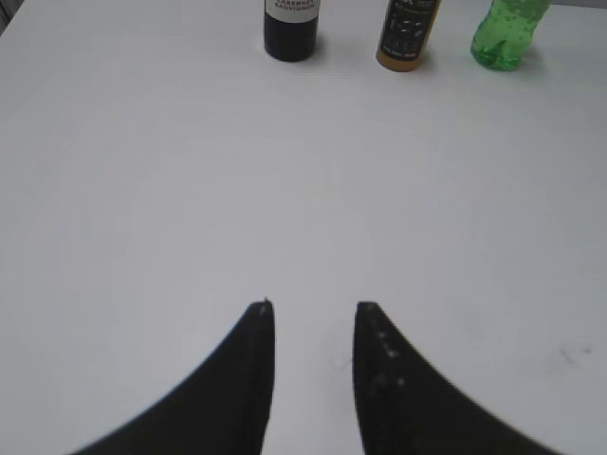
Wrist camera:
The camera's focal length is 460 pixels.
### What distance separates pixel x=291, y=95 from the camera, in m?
0.512 metres

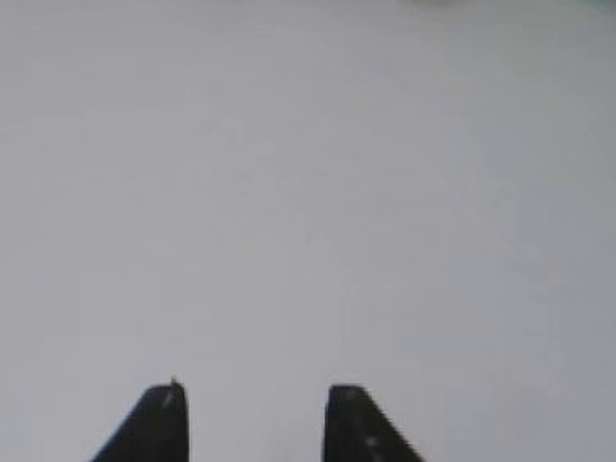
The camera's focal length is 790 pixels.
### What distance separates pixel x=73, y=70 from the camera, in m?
0.475 metres

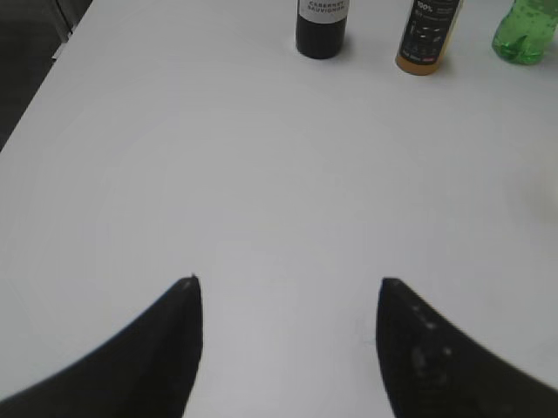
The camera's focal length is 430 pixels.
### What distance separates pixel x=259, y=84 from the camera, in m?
0.521 metres

